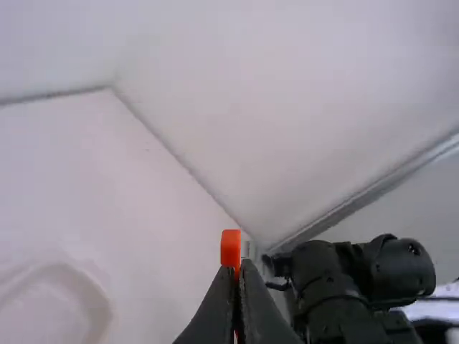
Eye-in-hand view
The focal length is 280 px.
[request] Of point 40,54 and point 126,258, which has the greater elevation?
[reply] Point 40,54
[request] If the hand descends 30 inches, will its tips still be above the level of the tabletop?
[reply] No
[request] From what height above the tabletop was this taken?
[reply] 16.9 inches
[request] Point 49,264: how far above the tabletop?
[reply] 1.4 inches
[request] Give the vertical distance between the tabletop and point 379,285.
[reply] 15.2 inches
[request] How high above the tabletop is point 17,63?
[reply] 3.4 inches
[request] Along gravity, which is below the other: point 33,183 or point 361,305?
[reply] Point 33,183
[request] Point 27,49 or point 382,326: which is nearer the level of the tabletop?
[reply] Point 27,49
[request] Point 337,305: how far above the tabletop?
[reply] 14.1 inches
